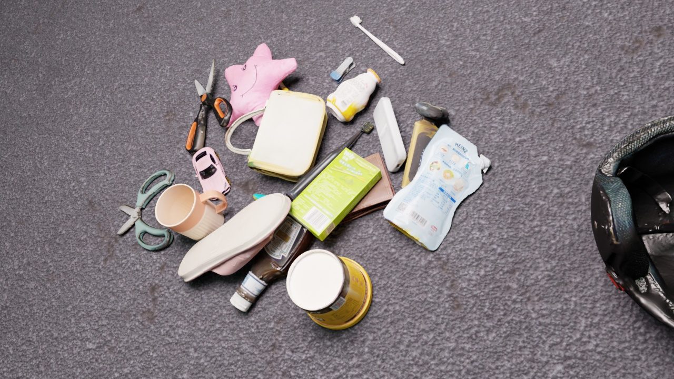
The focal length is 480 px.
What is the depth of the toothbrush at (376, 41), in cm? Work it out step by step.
Opposite edges: (351, 16), (403, 65)
True span parallel to the image plane ≈ 14.4 cm
Span in the image = √((403 - 351)² + (65 - 16)²) = 71 px
Depth = focal length · true span / span in the image = 480 · 14.4 / 71 = 97.4 cm
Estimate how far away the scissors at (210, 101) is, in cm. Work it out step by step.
Opposite edges: (214, 59), (202, 147)
True span parallel to the image plane ≈ 19.0 cm
Span in the image = √((214 - 202)² + (147 - 59)²) = 89 px
Depth = focal length · true span / span in the image = 480 · 19.0 / 89 = 102.5 cm
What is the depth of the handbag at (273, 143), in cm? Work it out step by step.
Opposite edges: (226, 131), (316, 158)
True span parallel to the image plane ≈ 17.9 cm
Span in the image = √((316 - 226)² + (158 - 131)²) = 94 px
Depth = focal length · true span / span in the image = 480 · 17.9 / 94 = 91.4 cm
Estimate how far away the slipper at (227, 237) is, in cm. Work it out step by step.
Opposite edges: (180, 277), (289, 198)
True span parallel to the image plane ≈ 23.9 cm
Span in the image = √((289 - 180)² + (277 - 198)²) = 135 px
Depth = focal length · true span / span in the image = 480 · 23.9 / 135 = 85.0 cm
